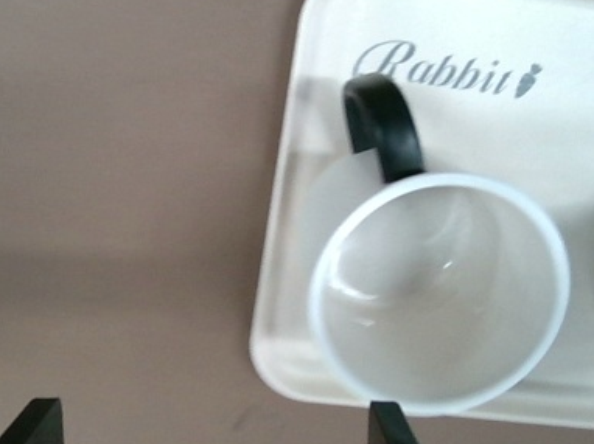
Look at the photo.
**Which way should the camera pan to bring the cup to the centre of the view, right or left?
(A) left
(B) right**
B

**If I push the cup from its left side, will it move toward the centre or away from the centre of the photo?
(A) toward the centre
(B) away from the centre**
B

